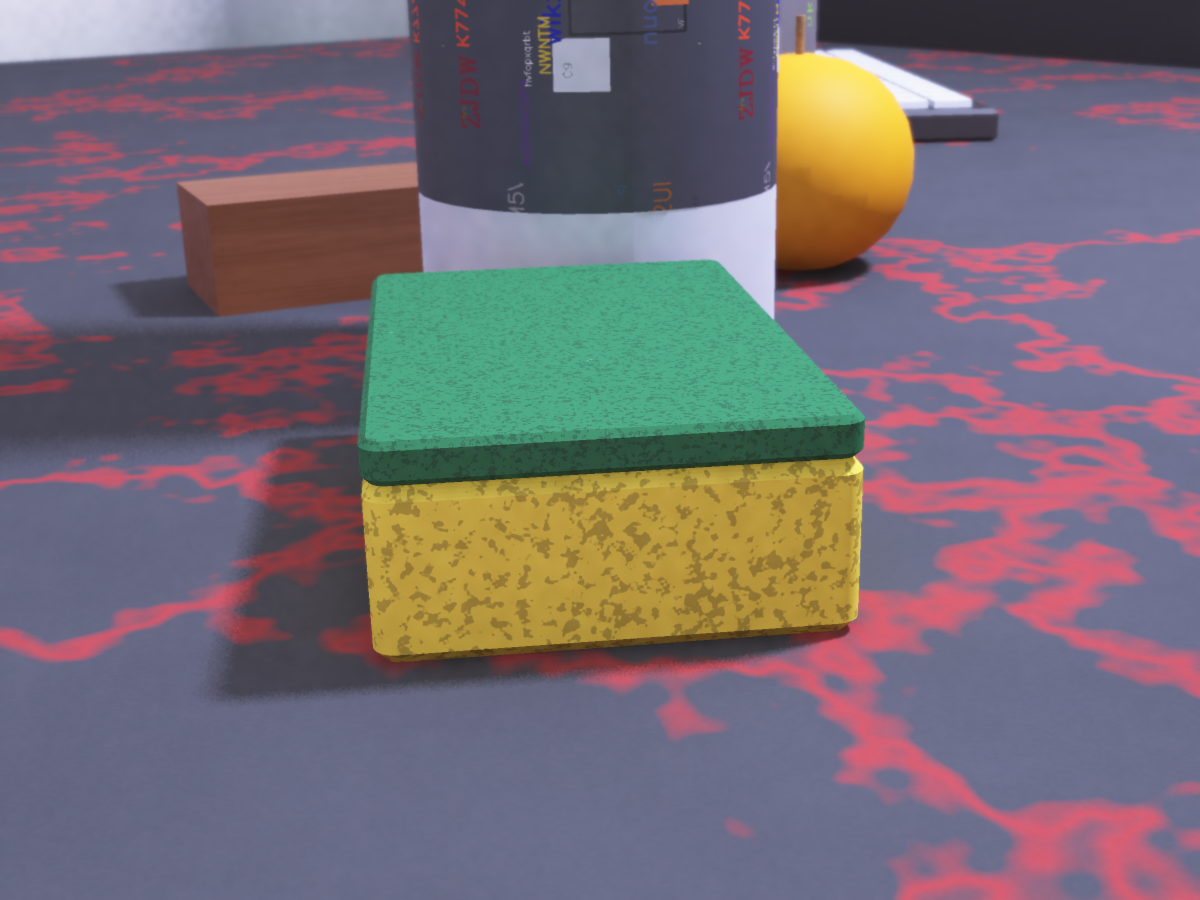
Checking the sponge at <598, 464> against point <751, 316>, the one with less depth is the sponge at <598, 464>.
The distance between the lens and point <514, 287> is 27.2 centimeters.
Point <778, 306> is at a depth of 38.6 centimeters.
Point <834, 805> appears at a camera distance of 16.8 centimeters.
